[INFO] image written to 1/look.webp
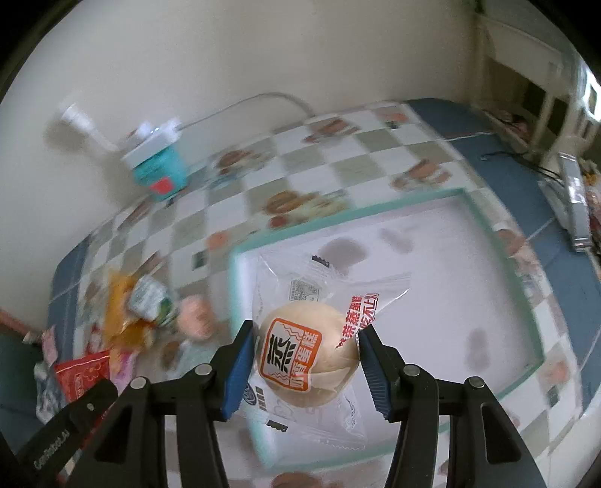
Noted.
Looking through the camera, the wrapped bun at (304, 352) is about 9 cm away.
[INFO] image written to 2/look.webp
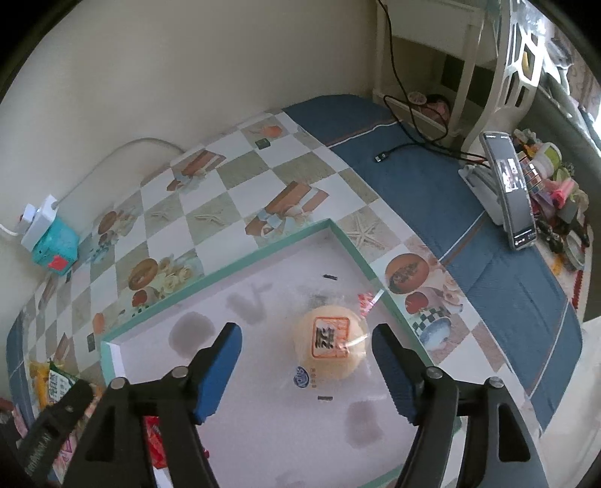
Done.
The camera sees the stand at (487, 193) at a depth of 25 cm.
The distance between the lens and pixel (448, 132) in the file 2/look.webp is 32 cm.
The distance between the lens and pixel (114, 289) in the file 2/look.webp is 23 cm.
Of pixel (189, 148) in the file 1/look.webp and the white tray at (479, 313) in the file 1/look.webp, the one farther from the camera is pixel (189, 148) in the file 1/look.webp.
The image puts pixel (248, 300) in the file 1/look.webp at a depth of 24 cm.
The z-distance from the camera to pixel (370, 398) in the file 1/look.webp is 18 cm.
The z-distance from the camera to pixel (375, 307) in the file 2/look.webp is 20 cm.
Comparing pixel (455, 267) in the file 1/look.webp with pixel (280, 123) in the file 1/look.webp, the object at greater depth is pixel (280, 123) in the file 1/look.webp.
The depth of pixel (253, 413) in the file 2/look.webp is 17 cm.
